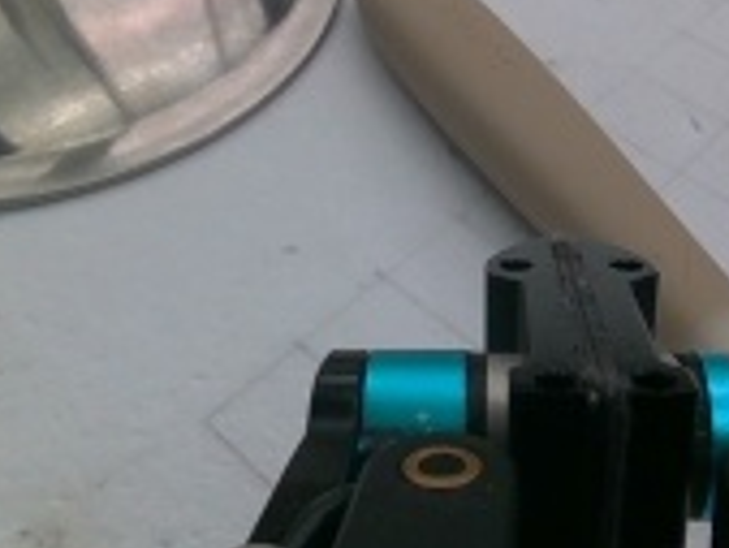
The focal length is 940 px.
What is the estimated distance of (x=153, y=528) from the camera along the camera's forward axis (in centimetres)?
13.6

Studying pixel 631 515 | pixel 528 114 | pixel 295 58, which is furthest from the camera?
pixel 295 58

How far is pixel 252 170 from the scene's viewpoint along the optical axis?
18.3cm

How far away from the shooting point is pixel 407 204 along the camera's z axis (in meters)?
0.175

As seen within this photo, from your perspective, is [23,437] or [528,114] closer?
[23,437]

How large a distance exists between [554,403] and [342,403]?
0.063 feet

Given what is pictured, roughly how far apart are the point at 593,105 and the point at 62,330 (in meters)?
0.111

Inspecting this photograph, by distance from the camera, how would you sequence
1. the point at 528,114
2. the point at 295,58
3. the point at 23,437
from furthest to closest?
the point at 295,58 → the point at 528,114 → the point at 23,437

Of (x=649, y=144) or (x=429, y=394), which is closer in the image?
(x=429, y=394)

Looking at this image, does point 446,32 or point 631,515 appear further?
point 446,32

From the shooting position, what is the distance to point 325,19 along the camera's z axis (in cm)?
21.2

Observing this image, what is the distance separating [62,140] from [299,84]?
48mm

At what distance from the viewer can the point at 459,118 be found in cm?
17.8

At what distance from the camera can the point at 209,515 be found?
13.7 cm

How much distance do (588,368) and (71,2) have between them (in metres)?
0.165

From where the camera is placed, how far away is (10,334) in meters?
0.159

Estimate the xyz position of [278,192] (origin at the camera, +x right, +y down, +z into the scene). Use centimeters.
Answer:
(-1.6, -1.5, 17.9)

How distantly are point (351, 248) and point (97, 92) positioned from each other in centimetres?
6.3

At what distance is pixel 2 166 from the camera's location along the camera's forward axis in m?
0.180

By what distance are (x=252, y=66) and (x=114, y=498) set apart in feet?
0.316

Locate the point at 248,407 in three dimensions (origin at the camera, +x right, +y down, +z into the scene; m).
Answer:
(-0.018, 0.021, 0.148)

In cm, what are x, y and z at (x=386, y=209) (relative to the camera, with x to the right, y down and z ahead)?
(0.4, -1.2, 17.5)

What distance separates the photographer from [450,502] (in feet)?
0.215
